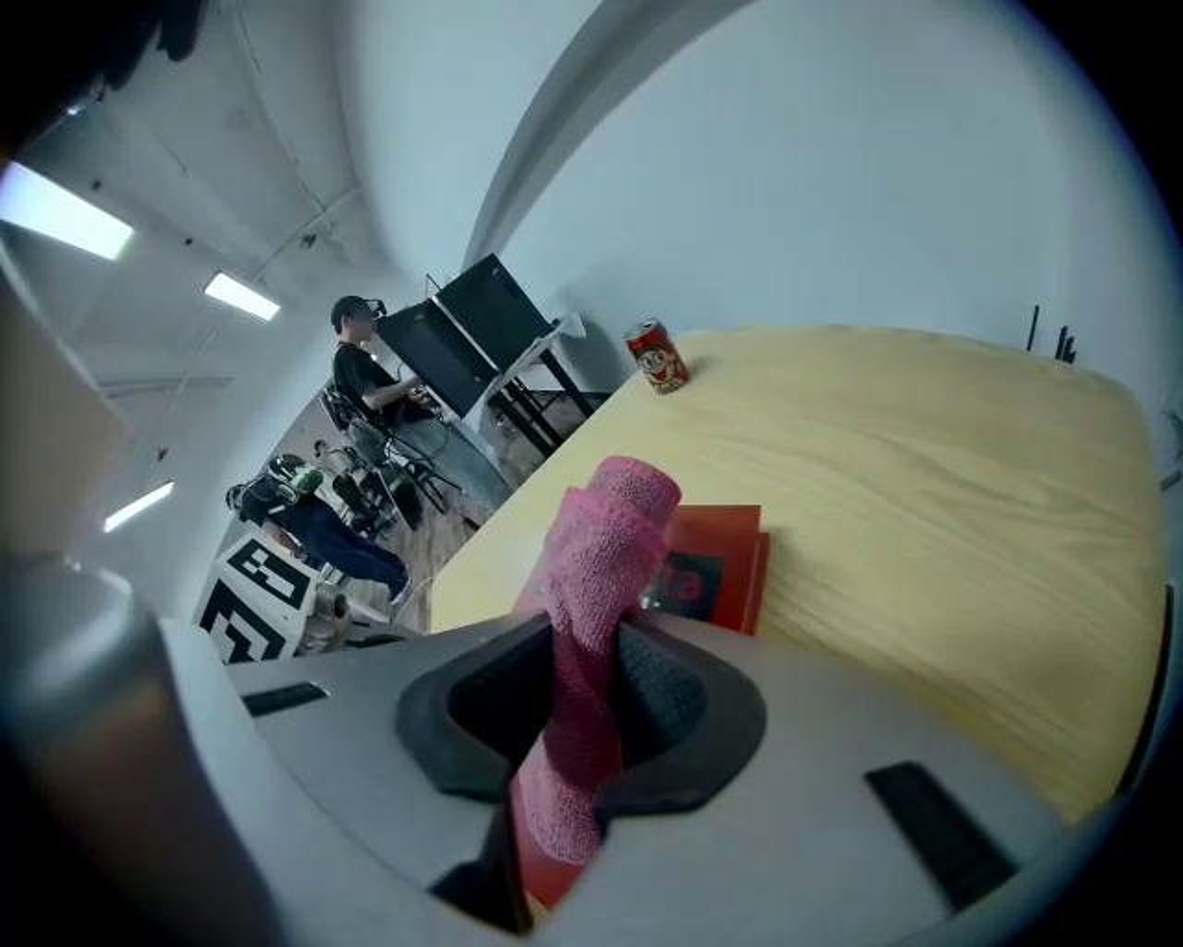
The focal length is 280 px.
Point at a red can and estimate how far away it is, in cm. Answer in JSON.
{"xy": [651, 346], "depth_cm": 31.0}
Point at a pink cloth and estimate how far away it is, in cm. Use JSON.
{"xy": [605, 548], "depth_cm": 9.5}
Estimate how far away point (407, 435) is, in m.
1.211
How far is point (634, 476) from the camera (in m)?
0.107
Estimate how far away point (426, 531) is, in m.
2.531
